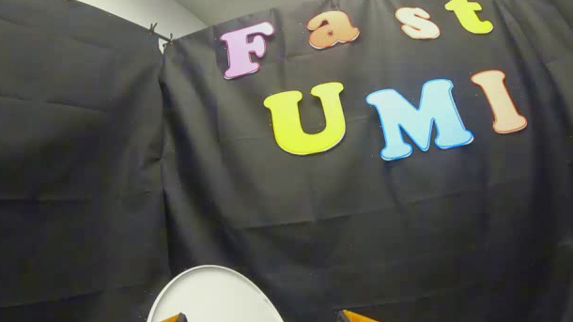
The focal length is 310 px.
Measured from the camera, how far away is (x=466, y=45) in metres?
1.061

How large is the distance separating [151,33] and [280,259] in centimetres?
139.0

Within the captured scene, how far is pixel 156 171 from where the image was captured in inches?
46.50

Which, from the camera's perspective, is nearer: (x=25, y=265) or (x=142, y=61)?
(x=25, y=265)

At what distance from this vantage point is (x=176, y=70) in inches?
50.84

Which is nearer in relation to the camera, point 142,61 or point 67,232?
point 67,232

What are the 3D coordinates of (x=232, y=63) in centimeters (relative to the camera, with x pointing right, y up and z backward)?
(-22.6, 49.2, -126.7)

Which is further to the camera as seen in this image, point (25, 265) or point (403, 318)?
point (403, 318)

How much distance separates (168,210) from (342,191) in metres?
0.684

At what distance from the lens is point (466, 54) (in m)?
1.054

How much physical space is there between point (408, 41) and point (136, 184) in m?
1.272

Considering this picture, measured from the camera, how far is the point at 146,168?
1140 millimetres

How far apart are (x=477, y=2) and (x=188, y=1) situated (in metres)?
1.878

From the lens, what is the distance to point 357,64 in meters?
1.150

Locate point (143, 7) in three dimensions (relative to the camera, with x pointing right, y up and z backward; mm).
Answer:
(-834, 1104, -1512)

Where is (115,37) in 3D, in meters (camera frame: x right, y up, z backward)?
(-0.758, 0.674, -1.146)

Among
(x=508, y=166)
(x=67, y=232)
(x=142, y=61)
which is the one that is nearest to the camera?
(x=67, y=232)

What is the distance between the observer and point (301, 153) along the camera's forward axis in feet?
3.682

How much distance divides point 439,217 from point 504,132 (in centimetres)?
46.8

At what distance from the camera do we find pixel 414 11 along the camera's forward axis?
3.763 feet

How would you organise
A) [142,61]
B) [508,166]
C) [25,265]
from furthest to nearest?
1. [142,61]
2. [508,166]
3. [25,265]

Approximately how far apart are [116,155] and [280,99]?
0.674 metres

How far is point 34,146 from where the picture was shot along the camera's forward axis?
74.7 centimetres
